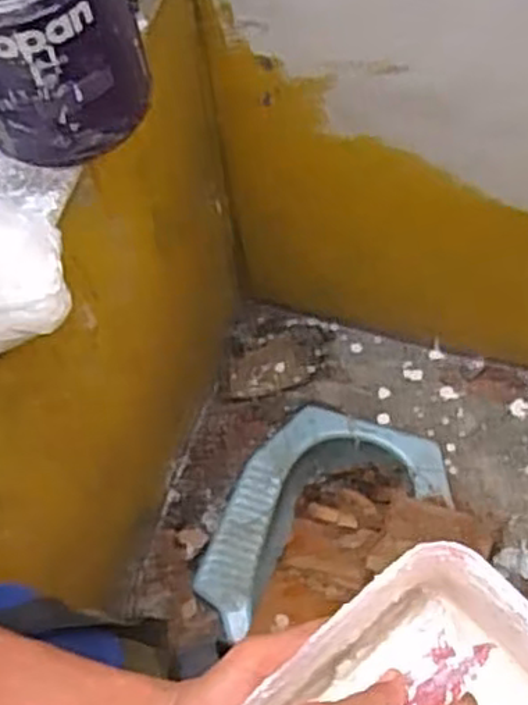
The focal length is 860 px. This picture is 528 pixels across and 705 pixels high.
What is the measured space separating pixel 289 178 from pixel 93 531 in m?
0.540

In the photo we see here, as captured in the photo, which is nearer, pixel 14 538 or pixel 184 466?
pixel 14 538

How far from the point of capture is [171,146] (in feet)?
3.211

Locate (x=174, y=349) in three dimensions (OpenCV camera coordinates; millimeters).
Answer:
(-122, -1, 1188)

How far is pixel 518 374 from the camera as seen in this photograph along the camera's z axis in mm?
1448

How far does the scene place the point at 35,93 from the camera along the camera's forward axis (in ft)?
2.484

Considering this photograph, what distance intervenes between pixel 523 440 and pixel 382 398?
24.0 centimetres

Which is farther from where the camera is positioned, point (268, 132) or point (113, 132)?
point (268, 132)

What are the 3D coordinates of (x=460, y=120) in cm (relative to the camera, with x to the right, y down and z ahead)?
(22.5, -26.1, 102.2)

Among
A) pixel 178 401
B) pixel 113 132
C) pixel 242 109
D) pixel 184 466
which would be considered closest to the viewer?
pixel 113 132

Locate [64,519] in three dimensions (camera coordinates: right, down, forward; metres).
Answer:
(-0.226, 0.191, 0.970)

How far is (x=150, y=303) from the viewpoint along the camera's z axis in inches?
42.97

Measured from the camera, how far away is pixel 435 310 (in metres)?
1.390

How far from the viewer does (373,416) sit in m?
1.452

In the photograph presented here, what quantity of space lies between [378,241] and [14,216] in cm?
63.3

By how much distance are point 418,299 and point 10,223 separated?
2.492 ft

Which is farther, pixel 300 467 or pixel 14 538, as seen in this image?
pixel 300 467

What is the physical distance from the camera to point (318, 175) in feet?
3.900

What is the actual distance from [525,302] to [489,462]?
279 millimetres

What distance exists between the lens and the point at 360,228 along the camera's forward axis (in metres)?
1.264

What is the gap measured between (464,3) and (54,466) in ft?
2.051

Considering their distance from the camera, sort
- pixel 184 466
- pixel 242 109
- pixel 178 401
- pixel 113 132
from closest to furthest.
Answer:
pixel 113 132, pixel 242 109, pixel 178 401, pixel 184 466

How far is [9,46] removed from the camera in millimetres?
712
